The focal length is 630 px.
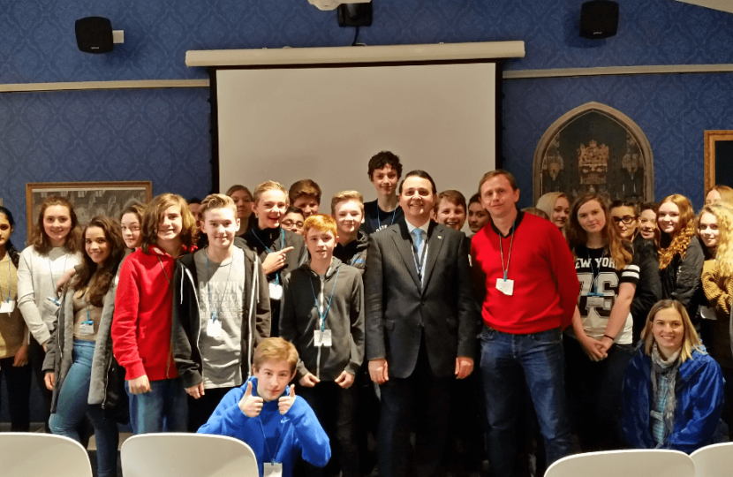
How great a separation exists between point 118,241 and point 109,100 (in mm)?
2472

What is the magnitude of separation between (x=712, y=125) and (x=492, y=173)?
117 inches

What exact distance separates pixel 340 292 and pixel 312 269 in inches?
6.6

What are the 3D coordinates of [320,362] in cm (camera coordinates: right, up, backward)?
(-21, -55, -278)

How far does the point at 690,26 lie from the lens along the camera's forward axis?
191 inches

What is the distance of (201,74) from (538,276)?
3370 millimetres

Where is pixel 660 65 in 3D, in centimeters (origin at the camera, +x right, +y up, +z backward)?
(228, 134, -485)

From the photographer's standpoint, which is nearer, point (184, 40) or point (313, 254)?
point (313, 254)

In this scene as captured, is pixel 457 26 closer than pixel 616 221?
No

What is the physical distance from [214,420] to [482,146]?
3319mm

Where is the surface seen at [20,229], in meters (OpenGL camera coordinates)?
(-2.83, 0.08, -5.12)

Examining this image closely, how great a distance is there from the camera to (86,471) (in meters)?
1.77

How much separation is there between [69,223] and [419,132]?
104 inches

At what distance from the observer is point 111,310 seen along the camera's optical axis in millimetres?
2873

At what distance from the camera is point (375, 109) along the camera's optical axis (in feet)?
16.2

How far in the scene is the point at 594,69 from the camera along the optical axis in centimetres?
486

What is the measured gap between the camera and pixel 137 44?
5.04 m

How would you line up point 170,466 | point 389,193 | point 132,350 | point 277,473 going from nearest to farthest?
point 170,466 < point 277,473 < point 132,350 < point 389,193

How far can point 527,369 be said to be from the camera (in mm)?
2816

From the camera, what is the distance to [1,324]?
142 inches

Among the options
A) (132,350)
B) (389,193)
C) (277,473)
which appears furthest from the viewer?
(389,193)

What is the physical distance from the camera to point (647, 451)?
1.65m
